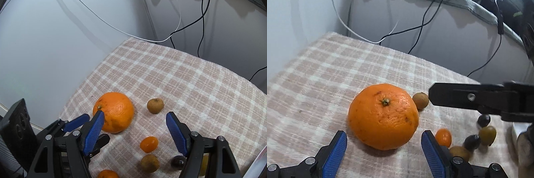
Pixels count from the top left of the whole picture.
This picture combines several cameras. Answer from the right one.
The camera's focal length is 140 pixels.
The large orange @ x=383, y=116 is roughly 2.7 in across.
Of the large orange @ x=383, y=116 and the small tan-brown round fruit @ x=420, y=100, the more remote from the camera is the small tan-brown round fruit.
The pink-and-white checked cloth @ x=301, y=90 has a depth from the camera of 6.7 in.
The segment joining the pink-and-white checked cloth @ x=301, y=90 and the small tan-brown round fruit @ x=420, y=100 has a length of 6.5 in.
